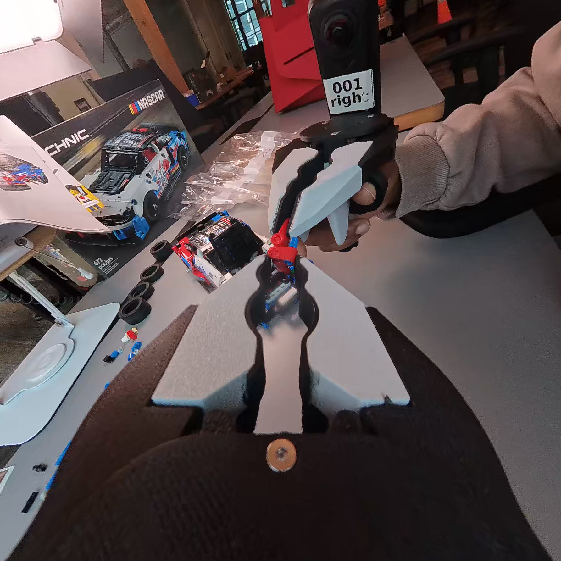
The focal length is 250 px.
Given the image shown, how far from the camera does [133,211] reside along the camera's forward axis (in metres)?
0.578

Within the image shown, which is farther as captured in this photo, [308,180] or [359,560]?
[308,180]

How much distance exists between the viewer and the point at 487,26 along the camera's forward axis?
2.614 meters

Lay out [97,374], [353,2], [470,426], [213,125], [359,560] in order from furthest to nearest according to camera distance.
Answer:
[213,125], [97,374], [353,2], [470,426], [359,560]

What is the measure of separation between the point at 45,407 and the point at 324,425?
379 millimetres

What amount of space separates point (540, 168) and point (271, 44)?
87.1 cm

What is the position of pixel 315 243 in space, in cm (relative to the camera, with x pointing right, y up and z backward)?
(3.3, 3.5, -24.1)

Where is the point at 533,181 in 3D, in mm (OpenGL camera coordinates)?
(279, 108, -277)

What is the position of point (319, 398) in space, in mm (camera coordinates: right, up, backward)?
(11, -33, -71)

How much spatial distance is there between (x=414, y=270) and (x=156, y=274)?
1.407 feet

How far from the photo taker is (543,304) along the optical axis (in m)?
0.215

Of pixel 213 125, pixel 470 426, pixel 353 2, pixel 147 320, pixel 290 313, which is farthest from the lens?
pixel 213 125

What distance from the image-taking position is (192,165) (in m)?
0.665

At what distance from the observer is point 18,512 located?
253mm

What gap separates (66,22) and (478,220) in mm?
750

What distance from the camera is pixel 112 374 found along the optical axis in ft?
1.133

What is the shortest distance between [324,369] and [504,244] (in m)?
0.309

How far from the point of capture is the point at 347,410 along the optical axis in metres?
0.062

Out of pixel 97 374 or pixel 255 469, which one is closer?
pixel 255 469

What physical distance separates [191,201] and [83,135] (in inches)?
8.66

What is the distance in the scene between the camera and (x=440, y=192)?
0.892ft

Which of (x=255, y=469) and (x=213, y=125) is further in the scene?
(x=213, y=125)

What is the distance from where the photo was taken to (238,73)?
3.647m
